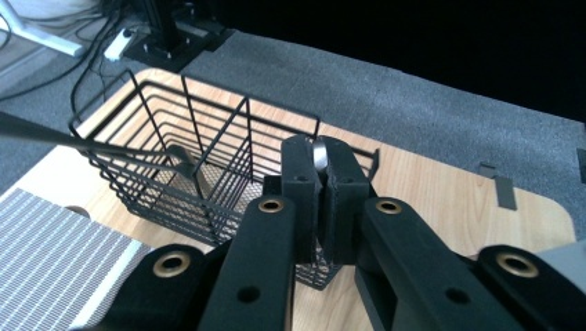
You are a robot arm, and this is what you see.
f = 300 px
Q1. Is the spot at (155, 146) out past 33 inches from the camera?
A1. No.

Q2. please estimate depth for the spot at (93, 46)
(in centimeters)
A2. The depth is 142.6 centimeters.

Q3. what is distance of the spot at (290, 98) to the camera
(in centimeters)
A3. 134.0 centimeters from the camera.

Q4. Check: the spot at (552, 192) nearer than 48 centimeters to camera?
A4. No.

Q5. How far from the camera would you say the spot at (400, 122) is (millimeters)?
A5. The camera is 1305 millimeters from the spot at (400, 122).

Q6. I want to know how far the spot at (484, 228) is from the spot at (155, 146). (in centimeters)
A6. Roughly 39.0 centimeters.

